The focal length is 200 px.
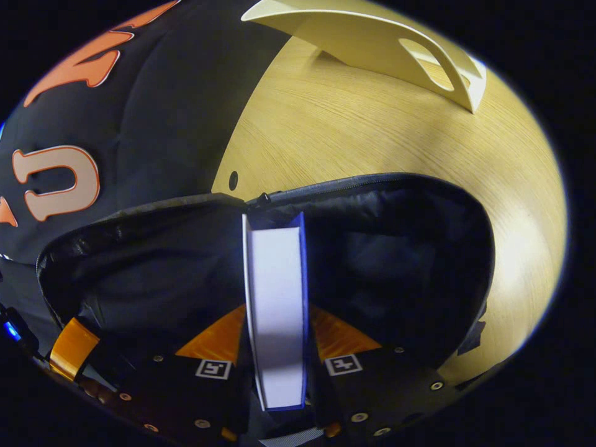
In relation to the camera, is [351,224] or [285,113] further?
[285,113]

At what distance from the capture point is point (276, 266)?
0.350 feet

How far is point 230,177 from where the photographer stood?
47.8 centimetres

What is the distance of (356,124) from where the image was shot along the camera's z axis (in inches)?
8.34

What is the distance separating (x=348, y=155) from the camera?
0.735ft

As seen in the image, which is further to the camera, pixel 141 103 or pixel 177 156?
pixel 177 156

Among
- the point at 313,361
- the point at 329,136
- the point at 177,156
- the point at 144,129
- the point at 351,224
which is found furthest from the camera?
the point at 177,156

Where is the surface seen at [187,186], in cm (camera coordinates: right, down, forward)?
(-32.1, -12.8, 51.7)

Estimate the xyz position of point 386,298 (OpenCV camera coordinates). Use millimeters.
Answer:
(82, 74, 156)

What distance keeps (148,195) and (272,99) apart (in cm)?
43.6

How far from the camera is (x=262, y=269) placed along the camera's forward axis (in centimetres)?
10.6

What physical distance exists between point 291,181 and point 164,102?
1.202 feet

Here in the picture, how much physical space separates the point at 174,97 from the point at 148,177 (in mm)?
251

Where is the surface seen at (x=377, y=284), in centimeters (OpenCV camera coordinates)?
(7.5, 6.2, 16.5)

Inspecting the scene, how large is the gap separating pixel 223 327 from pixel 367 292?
0.129 metres

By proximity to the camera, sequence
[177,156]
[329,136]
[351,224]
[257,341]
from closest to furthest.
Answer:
[257,341] < [351,224] < [329,136] < [177,156]

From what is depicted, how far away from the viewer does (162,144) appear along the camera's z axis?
37.7 centimetres

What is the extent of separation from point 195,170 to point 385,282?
550 millimetres

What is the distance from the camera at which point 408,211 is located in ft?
0.517

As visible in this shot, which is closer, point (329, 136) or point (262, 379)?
point (262, 379)

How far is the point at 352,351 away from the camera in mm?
76

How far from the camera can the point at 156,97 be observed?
264 millimetres

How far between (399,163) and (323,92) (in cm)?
18.1
